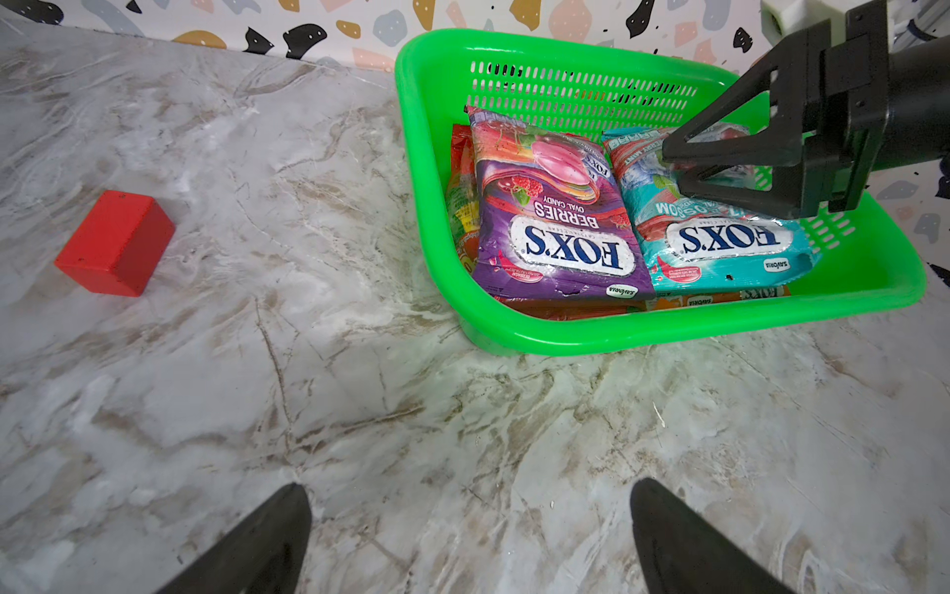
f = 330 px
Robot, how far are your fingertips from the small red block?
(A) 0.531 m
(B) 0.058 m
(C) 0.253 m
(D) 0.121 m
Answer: C
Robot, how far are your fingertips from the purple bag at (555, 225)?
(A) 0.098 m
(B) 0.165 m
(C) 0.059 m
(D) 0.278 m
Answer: B
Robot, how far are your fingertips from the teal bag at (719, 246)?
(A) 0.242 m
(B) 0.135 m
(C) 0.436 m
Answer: A
